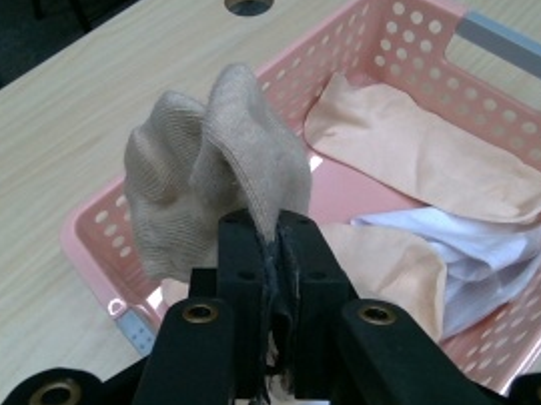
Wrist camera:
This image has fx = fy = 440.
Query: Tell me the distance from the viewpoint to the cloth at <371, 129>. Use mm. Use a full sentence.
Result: From the lens, the cloth at <371, 129> is about 343mm away.
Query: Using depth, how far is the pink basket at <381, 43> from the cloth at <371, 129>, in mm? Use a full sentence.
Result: The vector from the pink basket at <381, 43> to the cloth at <371, 129> has a length of 69mm.
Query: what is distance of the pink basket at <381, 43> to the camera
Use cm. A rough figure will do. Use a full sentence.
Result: In camera coordinates, the pink basket at <381, 43> has a depth of 34cm.
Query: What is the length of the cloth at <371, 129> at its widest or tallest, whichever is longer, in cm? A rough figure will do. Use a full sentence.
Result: Lengthwise, the cloth at <371, 129> comes in at around 17cm.
